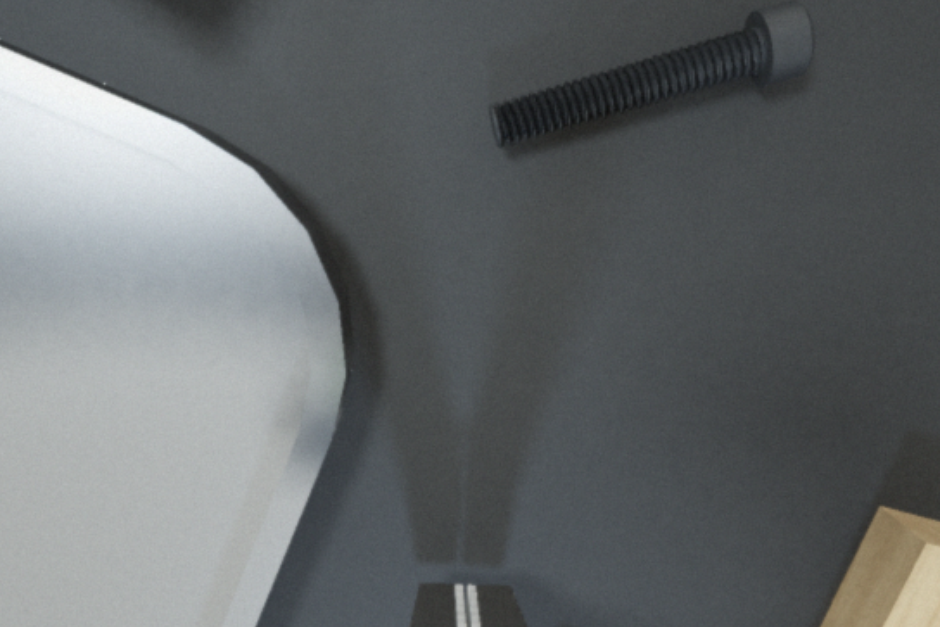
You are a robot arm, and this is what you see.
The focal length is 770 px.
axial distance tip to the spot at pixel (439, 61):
12 millimetres
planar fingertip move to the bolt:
right by 46 millimetres; up by 108 millimetres
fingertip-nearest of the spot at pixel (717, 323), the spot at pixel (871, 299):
the spot at pixel (717, 323)
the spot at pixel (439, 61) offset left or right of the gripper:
left by 6 millimetres
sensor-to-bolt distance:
130 millimetres
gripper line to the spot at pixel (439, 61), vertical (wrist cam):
up by 108 millimetres
